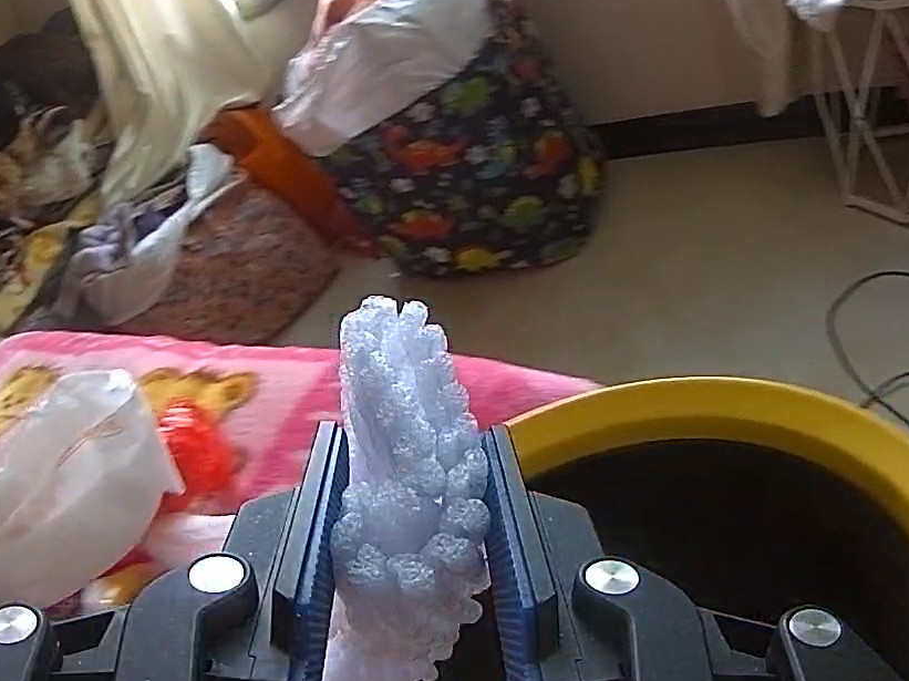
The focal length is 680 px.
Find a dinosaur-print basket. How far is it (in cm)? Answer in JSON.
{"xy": [487, 173], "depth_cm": 123.1}
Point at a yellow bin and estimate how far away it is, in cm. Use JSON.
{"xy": [771, 498], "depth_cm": 25.7}
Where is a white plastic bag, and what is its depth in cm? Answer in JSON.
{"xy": [426, 29], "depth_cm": 111.9}
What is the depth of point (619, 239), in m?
1.318
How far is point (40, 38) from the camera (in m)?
1.873
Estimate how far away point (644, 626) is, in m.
0.069
